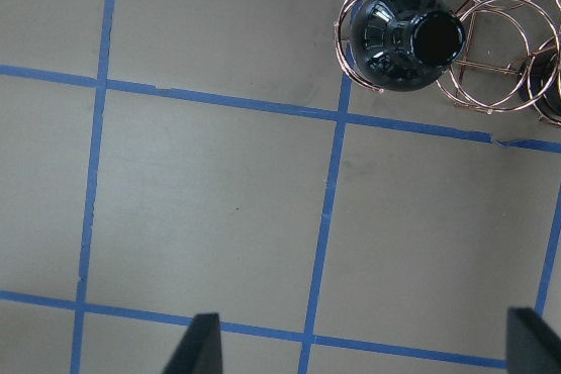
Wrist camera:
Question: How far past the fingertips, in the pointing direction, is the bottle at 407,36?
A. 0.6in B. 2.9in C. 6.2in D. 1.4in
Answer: B. 2.9in

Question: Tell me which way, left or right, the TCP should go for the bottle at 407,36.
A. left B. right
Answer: B. right

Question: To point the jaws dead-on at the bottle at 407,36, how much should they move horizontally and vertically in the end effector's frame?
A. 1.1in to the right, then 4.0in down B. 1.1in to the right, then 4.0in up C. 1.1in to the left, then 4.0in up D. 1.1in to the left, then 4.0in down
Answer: B. 1.1in to the right, then 4.0in up

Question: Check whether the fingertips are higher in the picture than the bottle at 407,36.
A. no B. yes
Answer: A. no

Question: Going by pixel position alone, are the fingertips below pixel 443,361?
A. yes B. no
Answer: B. no

